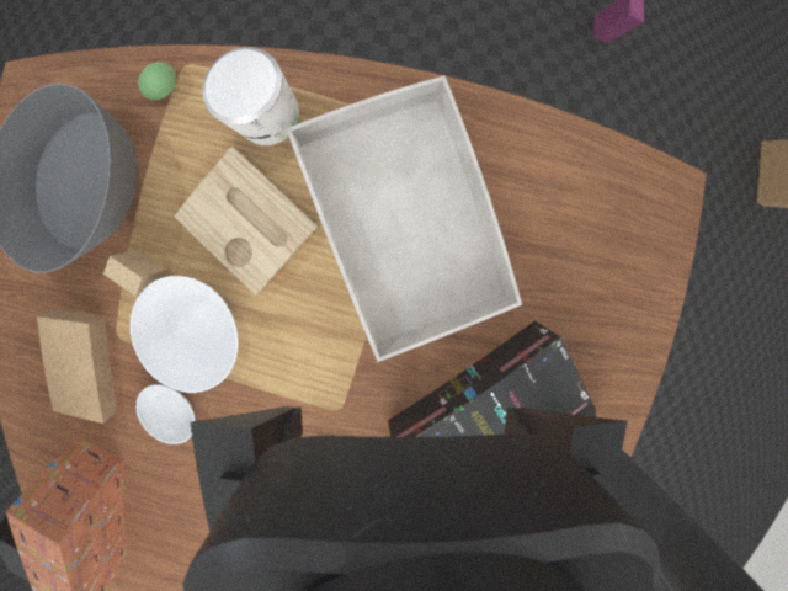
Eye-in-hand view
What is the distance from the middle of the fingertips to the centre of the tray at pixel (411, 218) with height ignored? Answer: 3.5 in
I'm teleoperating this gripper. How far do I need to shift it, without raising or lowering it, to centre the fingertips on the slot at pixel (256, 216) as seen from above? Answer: 5.8 in
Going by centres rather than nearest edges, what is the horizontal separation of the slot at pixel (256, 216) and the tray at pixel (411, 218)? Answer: 6.1 in
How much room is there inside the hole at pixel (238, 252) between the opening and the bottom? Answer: 0.5 in
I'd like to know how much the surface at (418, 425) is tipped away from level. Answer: 90 deg
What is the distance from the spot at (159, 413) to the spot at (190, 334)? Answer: 4.9 in
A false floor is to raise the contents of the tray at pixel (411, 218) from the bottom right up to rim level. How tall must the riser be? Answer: 1.7 in
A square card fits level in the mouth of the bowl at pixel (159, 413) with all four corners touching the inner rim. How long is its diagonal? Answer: 3.1 in
